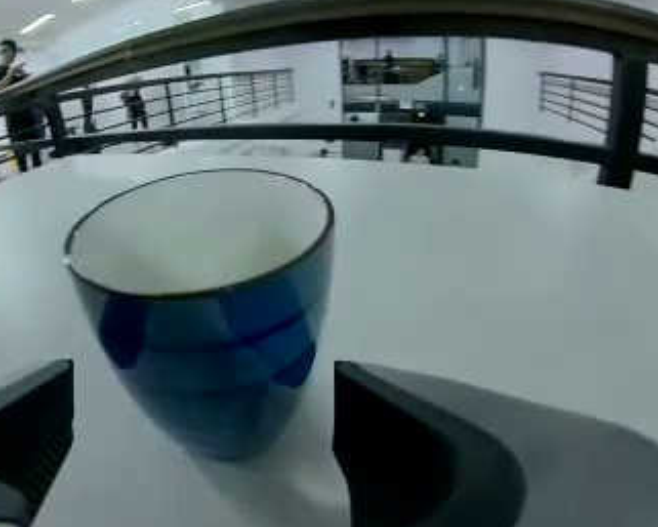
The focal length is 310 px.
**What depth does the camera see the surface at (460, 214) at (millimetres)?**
322 mm

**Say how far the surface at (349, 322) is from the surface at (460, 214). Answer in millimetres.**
194 mm

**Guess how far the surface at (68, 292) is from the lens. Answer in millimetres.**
178 mm

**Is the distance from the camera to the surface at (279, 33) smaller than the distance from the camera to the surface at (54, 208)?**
Nope

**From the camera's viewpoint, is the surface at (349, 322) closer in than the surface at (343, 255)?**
Yep

